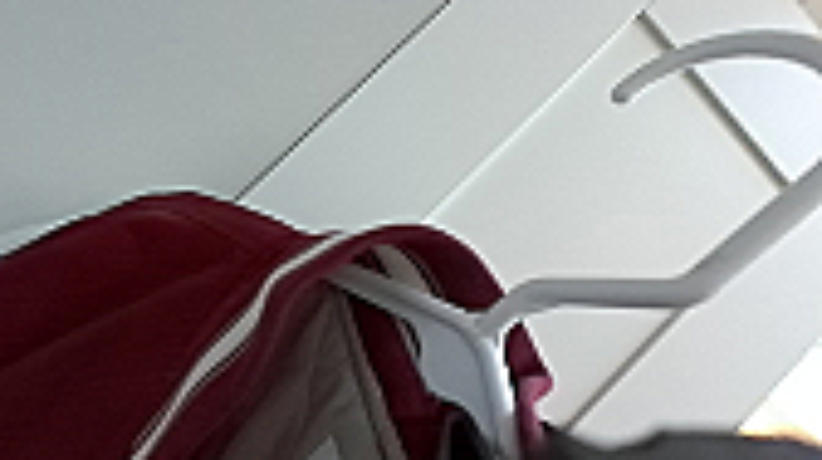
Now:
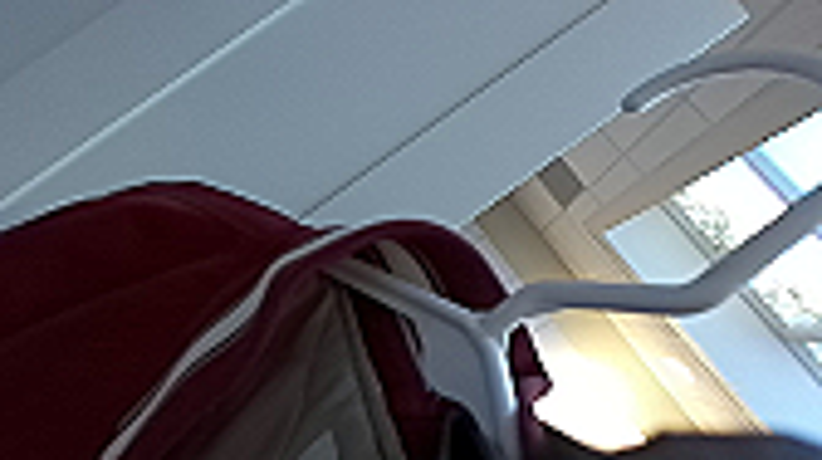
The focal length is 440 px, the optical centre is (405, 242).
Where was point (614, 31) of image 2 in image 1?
out of view
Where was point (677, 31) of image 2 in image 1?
out of view
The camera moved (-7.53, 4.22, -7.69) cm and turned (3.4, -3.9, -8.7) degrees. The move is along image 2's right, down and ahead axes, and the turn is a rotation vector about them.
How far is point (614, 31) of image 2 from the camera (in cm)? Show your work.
Same point in image 1: out of view, so can't triangulate
Depth ≈ 43.0 cm
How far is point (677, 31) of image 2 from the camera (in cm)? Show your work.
Same point in image 1: out of view, so can't triangulate
Depth ≈ 43.4 cm
